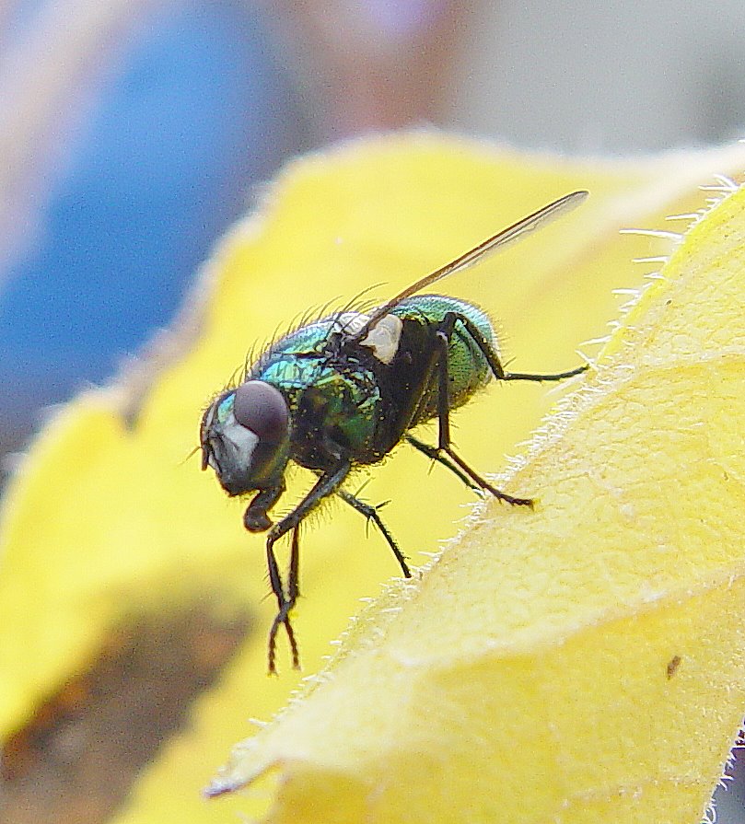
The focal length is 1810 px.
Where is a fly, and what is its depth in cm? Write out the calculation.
Pixel: (358, 404)
Edges: (244, 515), (587, 194)
Apparent size = sqrt((587 - 244)^2 + (515 - 194)^2) = 470 px
Physical size ≈ 1.1 cm
Distance from the camera = focal length * physical size / apparent size = 1810 * 1.1 / 470 = 4.2 cm
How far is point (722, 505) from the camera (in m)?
0.032
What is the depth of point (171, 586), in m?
0.047
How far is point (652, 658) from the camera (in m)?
0.032
